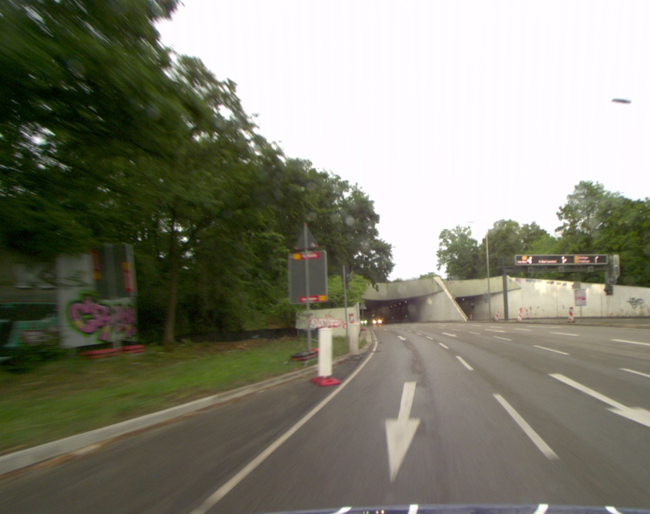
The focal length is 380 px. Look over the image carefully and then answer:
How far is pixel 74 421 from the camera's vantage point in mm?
6420

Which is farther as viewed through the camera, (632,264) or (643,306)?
(632,264)

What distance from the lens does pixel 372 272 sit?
2372 inches

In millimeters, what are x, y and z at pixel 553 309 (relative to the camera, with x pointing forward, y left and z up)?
(47085, -31532, -6856)

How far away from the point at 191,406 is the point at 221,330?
1516cm

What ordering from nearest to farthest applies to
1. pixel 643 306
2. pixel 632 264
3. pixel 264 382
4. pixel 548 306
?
1. pixel 264 382
2. pixel 643 306
3. pixel 632 264
4. pixel 548 306

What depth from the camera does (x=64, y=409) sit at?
23.5 ft

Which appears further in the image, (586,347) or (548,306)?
(548,306)

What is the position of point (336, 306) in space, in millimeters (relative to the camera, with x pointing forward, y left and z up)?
(24501, -903, -3136)

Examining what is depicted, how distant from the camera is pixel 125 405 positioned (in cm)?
741

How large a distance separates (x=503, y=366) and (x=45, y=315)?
1618cm

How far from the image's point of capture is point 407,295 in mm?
74945

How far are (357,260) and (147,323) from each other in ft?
151

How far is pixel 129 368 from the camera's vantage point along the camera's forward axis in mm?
11718

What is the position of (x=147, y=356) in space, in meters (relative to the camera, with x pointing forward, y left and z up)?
(13.52, 5.40, -3.27)

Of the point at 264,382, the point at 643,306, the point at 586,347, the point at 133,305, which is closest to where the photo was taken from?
the point at 264,382

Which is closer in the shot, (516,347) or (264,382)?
(264,382)

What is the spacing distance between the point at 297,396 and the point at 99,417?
3.16 m

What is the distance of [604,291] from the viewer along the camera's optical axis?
3688 centimetres

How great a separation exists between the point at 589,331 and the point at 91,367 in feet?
62.4

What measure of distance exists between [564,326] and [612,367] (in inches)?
601

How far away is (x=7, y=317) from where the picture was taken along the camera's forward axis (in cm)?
1594

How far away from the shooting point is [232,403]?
24.6 feet
